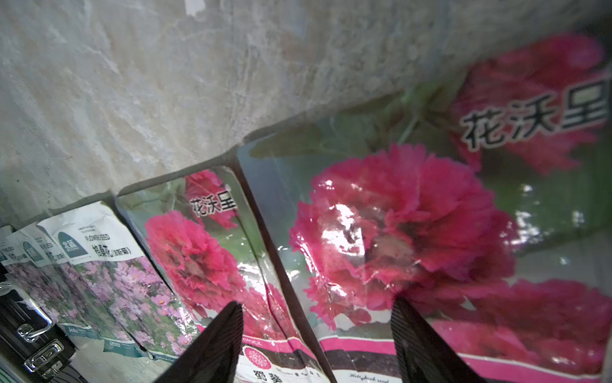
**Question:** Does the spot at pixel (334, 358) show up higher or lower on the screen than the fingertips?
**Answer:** lower

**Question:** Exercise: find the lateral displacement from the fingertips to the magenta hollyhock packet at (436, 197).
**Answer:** 3.9 cm to the right

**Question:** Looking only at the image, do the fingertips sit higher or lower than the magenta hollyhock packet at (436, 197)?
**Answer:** lower

